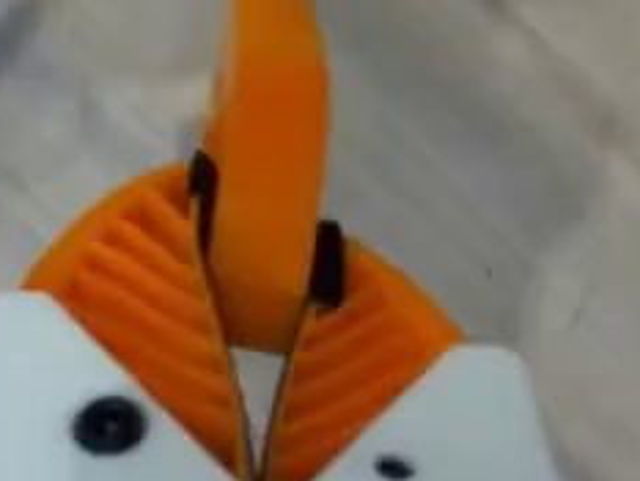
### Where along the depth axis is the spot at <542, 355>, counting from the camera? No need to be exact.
Roughly 34 cm.

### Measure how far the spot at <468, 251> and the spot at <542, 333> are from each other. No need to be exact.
Roughly 4 cm.

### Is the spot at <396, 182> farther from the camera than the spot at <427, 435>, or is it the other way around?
The spot at <396, 182>, it's more distant.

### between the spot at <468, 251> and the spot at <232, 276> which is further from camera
The spot at <468, 251> is the farther one.

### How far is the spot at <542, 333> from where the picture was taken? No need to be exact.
I'd say 34 cm.

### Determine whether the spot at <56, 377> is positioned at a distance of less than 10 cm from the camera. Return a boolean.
False

